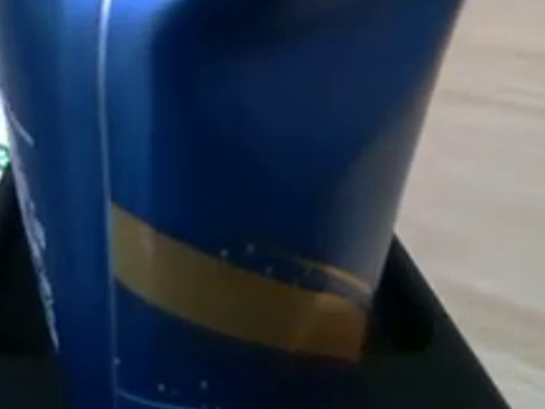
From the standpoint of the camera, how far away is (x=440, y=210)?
35.8 centimetres

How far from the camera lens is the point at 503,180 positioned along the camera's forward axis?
36.6 centimetres

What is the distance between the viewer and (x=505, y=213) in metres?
0.349

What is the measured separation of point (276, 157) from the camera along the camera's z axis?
0.188ft

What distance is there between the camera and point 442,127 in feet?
1.321

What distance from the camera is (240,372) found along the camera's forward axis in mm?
67

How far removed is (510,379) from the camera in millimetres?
290

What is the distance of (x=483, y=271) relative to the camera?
0.328m

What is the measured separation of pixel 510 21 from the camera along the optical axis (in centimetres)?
46.0
